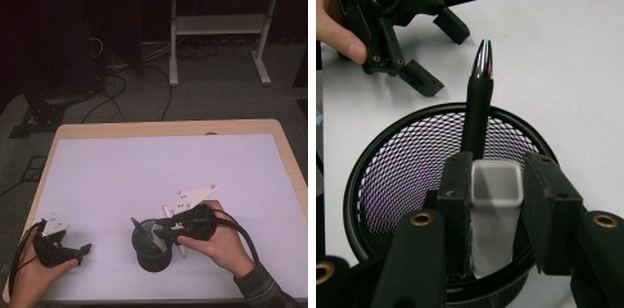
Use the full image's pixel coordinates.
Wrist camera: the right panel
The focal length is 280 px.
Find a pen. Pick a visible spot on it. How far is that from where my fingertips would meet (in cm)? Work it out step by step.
Where the fingertips would meet: pixel (491, 170), depth ≈ 11.2 cm
Pen: pixel (478, 96), depth ≈ 12.3 cm
Ahead = object depth − fingertip depth = 12.3 − 11.2 = 1.1 cm
Right of the fingertips ≈ -0.5 cm
Down from the fingertips ≈ -3.2 cm
Distance = √(ahead² + right² + down²) = √(1.1² + (-0.5)² + (-3.2)²) = 3.4 cm
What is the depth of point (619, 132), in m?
0.24
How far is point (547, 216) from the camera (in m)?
0.07
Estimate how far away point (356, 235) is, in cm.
10.6
